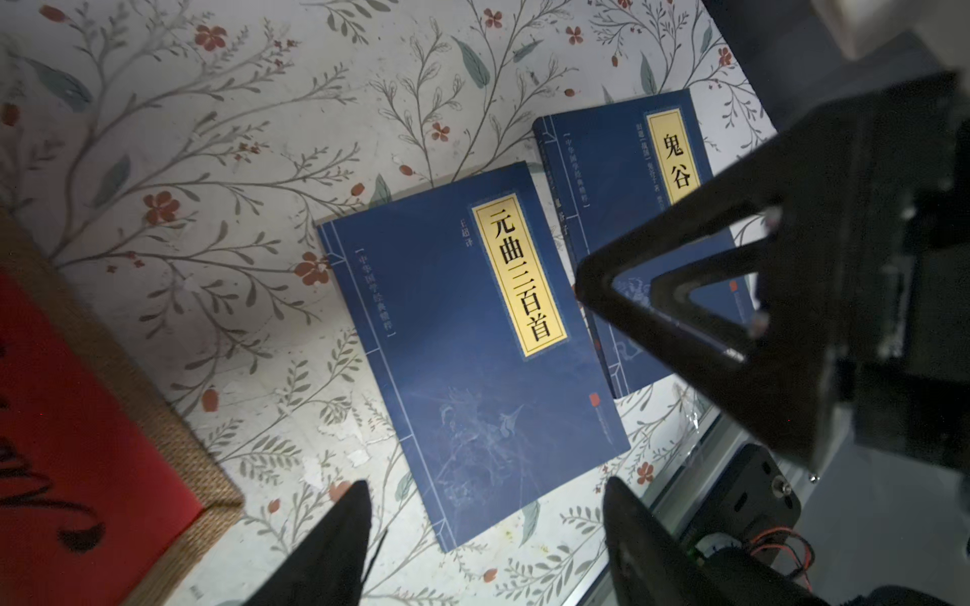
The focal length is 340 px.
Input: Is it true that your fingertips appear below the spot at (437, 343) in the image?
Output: Yes.
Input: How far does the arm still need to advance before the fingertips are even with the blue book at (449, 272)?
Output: 12.4 cm.
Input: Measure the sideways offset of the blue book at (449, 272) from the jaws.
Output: 2.0 cm left.
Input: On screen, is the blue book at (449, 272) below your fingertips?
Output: No.
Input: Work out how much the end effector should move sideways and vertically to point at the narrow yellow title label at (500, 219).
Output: 1.0 cm right, 3.5 cm up.
